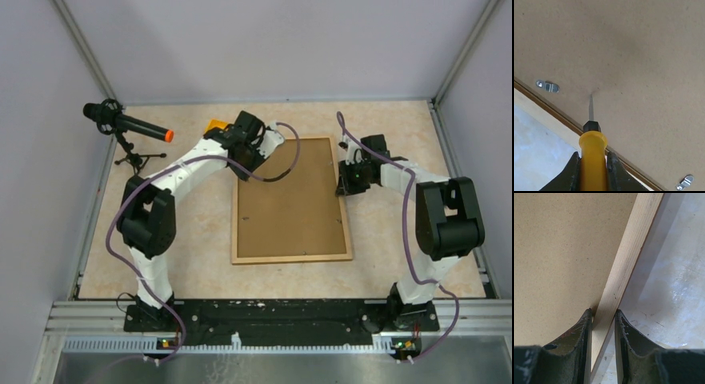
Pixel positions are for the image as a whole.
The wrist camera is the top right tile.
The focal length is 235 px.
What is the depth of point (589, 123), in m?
0.16
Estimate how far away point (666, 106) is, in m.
0.21
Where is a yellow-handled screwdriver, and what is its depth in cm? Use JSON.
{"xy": [593, 183], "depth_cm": 11.5}
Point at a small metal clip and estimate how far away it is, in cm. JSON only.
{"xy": [548, 86], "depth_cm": 22.5}
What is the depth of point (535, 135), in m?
0.25
